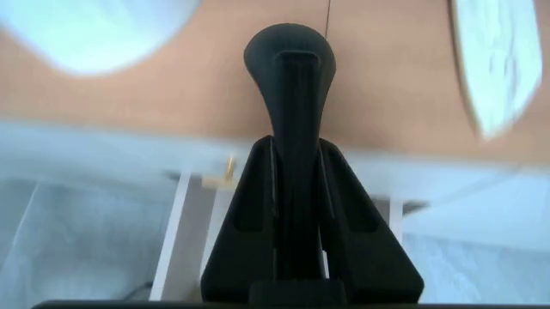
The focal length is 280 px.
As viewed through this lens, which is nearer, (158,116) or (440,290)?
(158,116)

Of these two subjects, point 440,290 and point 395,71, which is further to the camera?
point 440,290

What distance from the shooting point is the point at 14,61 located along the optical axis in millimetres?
217

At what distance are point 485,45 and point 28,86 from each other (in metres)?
0.308

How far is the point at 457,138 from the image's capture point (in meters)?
0.153

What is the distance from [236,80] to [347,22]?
0.266ft

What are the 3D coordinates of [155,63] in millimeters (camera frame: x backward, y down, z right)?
(-192, -63, -81)

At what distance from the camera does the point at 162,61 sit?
191mm

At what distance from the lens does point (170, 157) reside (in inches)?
11.94

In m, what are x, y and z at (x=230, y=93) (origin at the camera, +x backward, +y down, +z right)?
(-0.178, -0.038, -0.027)

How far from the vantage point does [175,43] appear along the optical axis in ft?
0.632

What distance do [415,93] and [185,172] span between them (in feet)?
1.016

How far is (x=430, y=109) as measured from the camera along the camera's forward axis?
15.8 centimetres

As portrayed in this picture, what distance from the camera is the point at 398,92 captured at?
0.163 m

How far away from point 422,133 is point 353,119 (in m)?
0.038

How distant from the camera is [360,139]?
0.160 meters
